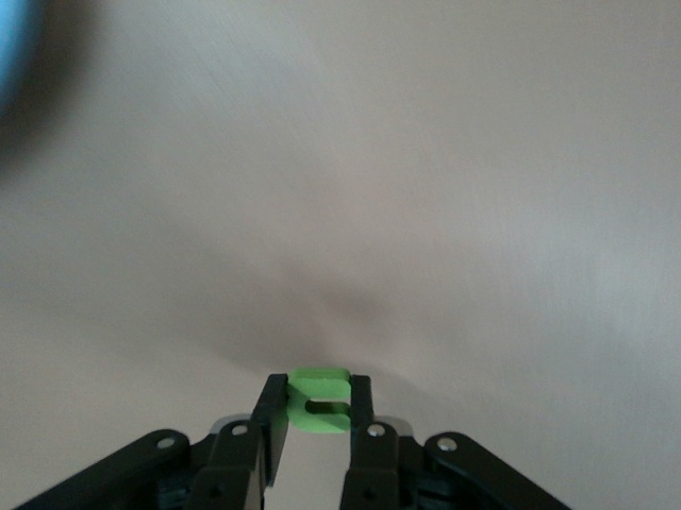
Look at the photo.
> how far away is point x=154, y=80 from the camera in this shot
164 mm.
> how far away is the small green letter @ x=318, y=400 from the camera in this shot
148 mm.
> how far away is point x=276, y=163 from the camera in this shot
168 mm.
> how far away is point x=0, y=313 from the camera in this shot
187 mm.
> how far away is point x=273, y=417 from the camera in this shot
132 mm.
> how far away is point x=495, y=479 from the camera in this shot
96 mm.
